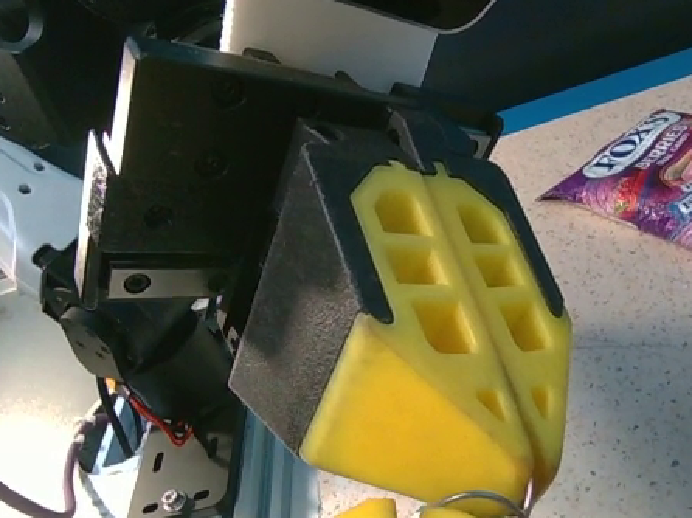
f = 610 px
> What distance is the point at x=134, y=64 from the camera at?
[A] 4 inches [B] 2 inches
A
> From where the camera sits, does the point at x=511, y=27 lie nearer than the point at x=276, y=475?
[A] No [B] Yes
A
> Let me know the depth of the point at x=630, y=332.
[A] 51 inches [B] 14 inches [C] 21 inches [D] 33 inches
B
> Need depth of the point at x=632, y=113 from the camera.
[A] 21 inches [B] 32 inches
A
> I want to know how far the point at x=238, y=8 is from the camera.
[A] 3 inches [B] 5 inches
B
